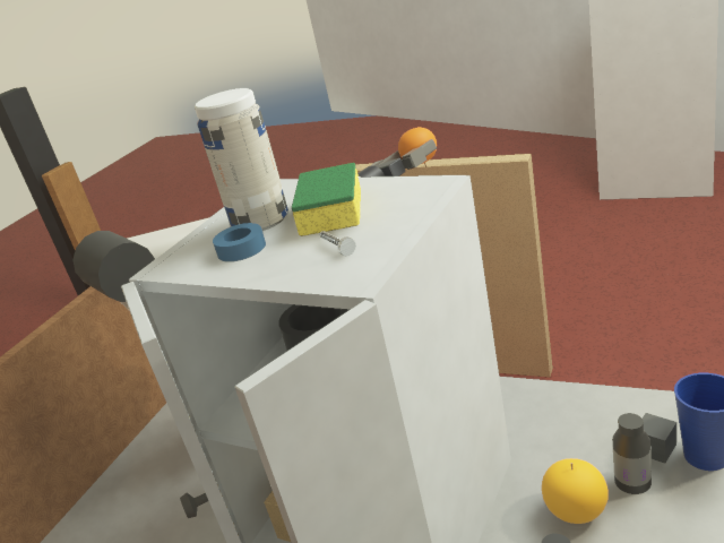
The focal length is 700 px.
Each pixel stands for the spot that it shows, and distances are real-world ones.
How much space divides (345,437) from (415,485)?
5.16 inches

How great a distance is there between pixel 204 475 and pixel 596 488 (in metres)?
0.485

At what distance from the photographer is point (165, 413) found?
1301mm

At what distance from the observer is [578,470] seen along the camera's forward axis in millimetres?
891

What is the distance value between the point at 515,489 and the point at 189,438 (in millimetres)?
499

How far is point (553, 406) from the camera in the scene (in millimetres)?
1109

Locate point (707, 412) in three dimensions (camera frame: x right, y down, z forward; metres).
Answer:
(0.429, 0.175, 0.884)

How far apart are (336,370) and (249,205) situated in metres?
0.268

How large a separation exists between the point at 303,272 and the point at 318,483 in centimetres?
20.4

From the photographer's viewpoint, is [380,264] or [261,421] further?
[380,264]

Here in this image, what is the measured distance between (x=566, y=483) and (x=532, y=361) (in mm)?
1584

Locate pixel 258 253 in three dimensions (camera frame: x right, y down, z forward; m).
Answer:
(-0.113, -0.019, 0.755)

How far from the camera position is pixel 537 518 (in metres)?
0.929

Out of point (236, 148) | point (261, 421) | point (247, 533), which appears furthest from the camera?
point (247, 533)

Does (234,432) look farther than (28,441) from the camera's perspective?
No

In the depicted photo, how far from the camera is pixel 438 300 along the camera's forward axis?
75.4 centimetres

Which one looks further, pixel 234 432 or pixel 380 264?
pixel 234 432

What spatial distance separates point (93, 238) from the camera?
3.205 feet

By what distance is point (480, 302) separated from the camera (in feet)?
2.869

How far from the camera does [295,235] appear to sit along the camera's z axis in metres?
0.776

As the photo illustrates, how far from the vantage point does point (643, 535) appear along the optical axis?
2.878 feet

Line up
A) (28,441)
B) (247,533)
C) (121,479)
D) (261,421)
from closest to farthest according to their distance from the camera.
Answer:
(261,421), (247,533), (28,441), (121,479)

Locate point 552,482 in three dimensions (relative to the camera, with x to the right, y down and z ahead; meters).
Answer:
(0.241, 0.267, 0.893)
